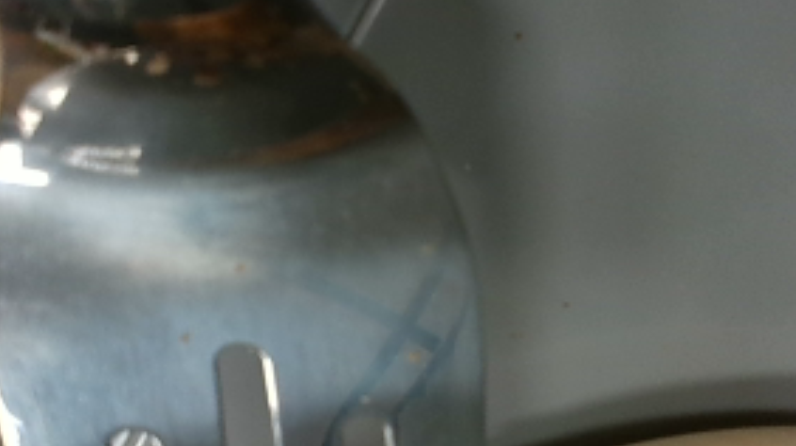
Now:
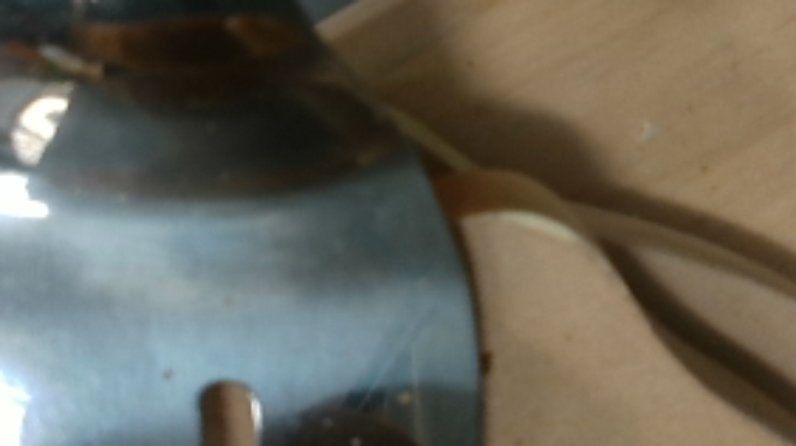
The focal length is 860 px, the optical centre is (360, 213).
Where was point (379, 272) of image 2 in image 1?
moved
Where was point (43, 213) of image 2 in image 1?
moved
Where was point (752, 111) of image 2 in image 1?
out of view
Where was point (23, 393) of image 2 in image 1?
moved
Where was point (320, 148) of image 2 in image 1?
moved
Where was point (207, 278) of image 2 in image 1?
moved
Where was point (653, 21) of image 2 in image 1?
out of view
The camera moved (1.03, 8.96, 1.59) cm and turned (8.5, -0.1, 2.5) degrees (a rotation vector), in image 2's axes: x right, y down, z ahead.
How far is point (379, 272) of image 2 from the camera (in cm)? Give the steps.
In image 1: it moved, so can't triangulate
Depth by eye ≈ 7.7 cm
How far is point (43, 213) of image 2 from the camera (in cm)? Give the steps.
In image 1: it moved, so can't triangulate
Depth by eye ≈ 7.6 cm
